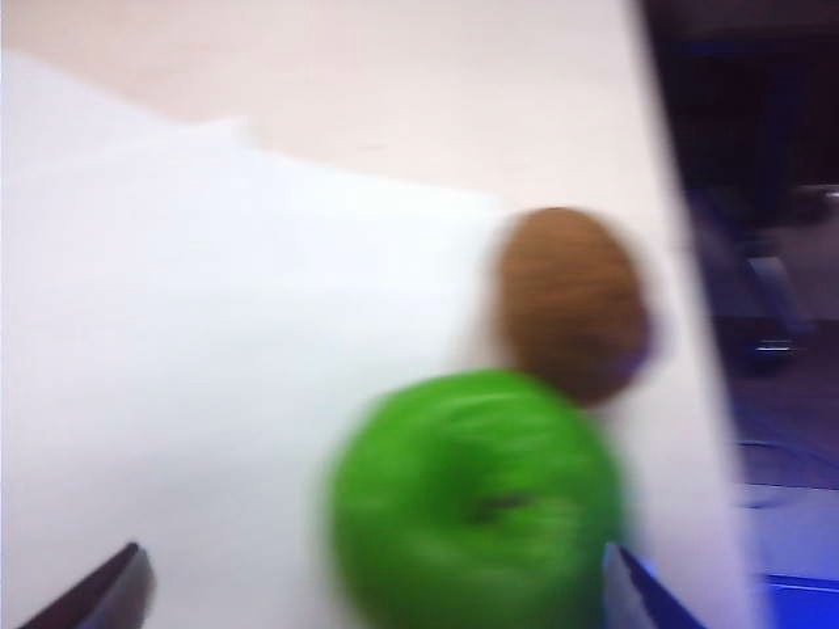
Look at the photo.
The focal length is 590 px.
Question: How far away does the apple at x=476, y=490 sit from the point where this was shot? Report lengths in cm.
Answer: 13.4 centimetres

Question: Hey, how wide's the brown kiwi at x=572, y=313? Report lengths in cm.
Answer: 4.2 centimetres

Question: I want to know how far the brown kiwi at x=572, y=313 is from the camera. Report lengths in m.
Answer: 0.167 metres

